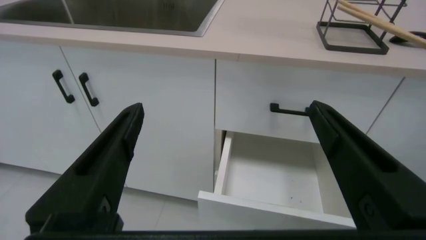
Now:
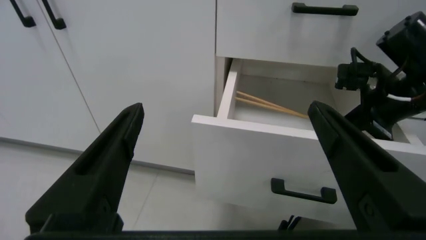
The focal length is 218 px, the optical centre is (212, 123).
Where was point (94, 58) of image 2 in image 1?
hidden
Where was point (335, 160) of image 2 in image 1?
on the gripper
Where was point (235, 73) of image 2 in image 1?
[230, 139]
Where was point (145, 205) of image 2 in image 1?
[156, 229]
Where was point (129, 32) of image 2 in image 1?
[148, 110]
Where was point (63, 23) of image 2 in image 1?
[97, 101]
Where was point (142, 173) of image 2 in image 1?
[153, 200]
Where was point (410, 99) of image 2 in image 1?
hidden
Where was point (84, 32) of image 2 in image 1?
[113, 107]
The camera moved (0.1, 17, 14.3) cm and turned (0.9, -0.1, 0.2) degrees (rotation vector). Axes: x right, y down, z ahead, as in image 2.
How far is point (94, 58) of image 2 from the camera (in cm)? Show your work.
Match in image 1: hidden, so can't triangulate
Depth by eye ≈ 52.1 cm
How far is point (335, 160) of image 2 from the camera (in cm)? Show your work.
Match in image 1: it moves with the camera, so can't triangulate
Depth by eye ≈ 10.5 cm
